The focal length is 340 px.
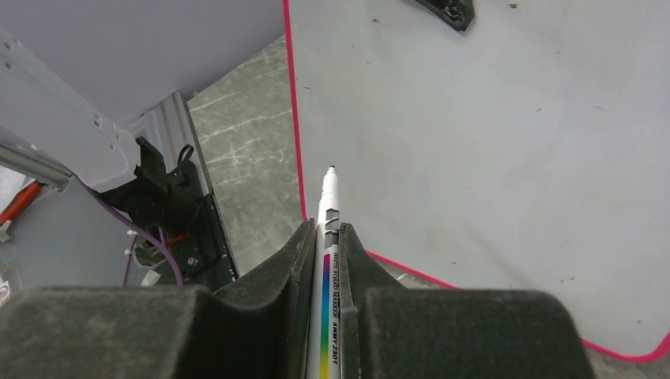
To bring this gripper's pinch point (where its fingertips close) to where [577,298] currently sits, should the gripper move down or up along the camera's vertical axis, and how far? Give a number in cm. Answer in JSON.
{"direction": "down", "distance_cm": 7.2}

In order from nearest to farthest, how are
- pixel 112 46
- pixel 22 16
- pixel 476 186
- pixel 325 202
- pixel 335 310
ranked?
pixel 335 310 → pixel 325 202 → pixel 476 186 → pixel 22 16 → pixel 112 46

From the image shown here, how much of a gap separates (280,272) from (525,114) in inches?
8.46

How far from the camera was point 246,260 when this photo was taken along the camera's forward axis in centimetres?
46.7

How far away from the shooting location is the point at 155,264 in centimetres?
50.8

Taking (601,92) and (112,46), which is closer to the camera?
(601,92)

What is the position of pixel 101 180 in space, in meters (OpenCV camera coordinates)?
(-0.268, -0.008, 0.379)

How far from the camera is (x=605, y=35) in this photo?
0.190 m

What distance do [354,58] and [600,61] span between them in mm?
166

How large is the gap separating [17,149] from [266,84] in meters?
0.465

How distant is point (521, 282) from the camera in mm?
302

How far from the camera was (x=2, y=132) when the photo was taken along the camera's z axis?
1.918ft

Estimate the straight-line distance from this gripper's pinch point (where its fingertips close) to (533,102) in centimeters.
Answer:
17.2

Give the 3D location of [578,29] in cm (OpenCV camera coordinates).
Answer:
(13.7, -9.1, 19.5)

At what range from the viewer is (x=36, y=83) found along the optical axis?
29.6cm

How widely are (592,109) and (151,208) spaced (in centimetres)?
46.3

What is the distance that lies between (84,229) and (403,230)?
574 mm

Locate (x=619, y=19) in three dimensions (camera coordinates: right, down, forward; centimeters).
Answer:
(15.1, -9.1, 18.3)

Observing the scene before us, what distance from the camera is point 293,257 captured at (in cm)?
10.2

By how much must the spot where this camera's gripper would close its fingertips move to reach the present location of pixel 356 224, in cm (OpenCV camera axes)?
(2.4, 2.4, 24.9)

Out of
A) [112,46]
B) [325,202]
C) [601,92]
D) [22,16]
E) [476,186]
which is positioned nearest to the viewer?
[325,202]

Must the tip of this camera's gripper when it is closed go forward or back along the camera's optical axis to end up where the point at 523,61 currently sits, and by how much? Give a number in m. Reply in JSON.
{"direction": "forward", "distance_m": 0.068}

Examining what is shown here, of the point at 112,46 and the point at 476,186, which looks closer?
the point at 476,186

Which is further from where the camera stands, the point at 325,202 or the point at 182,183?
the point at 182,183

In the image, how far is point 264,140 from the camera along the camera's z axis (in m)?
0.550

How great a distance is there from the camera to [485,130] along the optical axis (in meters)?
0.254

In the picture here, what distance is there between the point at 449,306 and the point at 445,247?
1.056 feet
